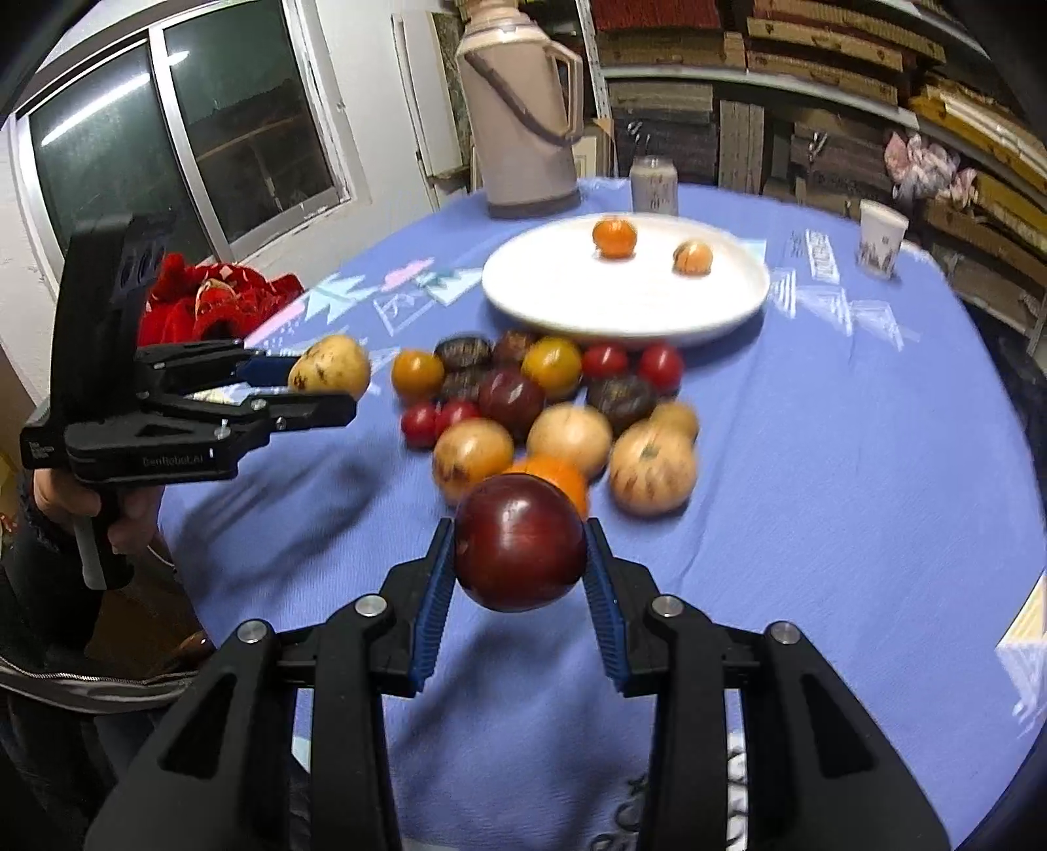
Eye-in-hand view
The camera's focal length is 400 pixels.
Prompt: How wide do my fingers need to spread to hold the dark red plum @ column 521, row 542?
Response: approximately 3.5 centimetres

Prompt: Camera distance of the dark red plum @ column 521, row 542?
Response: approximately 10.0 centimetres

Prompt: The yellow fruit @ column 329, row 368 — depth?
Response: approximately 17.5 centimetres

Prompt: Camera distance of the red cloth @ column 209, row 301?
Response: approximately 64.0 centimetres

